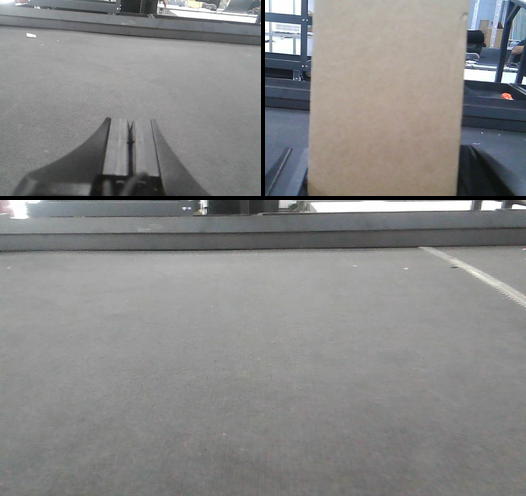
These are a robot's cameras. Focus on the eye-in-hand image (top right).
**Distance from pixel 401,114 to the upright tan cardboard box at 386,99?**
0.7 cm

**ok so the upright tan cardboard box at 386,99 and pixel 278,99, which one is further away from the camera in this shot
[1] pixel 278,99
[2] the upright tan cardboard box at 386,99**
[1] pixel 278,99

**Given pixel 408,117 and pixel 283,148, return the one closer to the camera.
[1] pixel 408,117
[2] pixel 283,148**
[1] pixel 408,117

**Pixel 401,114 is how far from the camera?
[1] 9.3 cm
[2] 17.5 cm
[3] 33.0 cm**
[1] 9.3 cm

